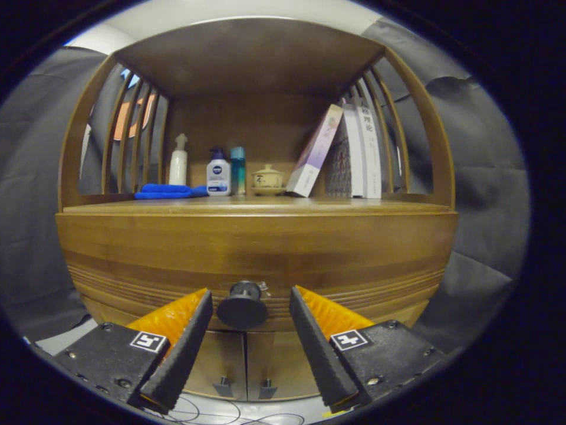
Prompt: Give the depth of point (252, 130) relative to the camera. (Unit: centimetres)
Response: 48.3 cm

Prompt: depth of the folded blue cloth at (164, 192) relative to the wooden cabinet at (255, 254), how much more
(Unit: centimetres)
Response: 18.4 cm

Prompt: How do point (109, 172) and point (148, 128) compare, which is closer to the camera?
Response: point (109, 172)

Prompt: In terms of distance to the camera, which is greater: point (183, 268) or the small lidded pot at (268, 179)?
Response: the small lidded pot at (268, 179)

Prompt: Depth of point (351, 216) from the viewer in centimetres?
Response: 15.8 cm

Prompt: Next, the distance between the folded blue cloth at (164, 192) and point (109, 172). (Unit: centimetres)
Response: 13.2 cm

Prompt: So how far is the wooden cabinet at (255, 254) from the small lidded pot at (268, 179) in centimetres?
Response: 30.4 cm

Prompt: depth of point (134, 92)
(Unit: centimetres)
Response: 23.6 cm

